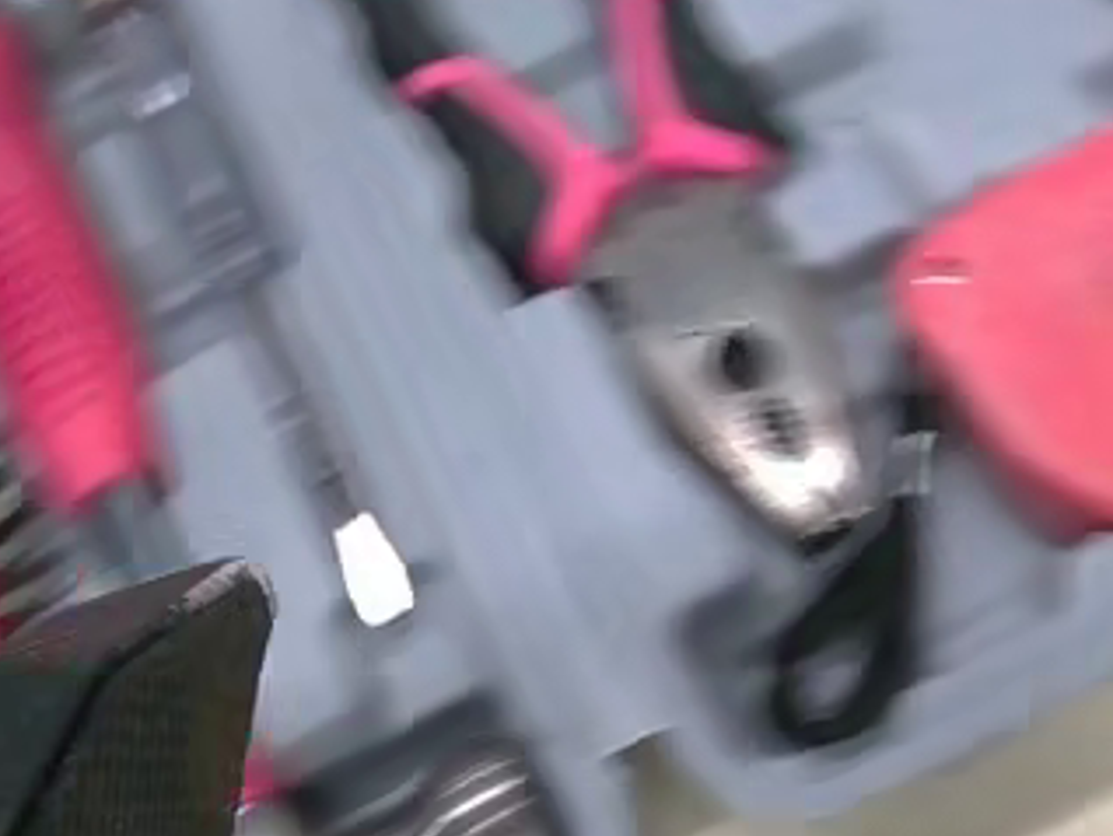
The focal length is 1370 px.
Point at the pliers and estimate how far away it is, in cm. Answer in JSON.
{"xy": [656, 225], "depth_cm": 19.4}
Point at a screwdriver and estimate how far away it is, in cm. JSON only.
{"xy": [127, 19], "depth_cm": 23.8}
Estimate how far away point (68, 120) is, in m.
0.235
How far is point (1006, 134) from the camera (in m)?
0.194
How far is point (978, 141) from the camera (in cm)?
19.5
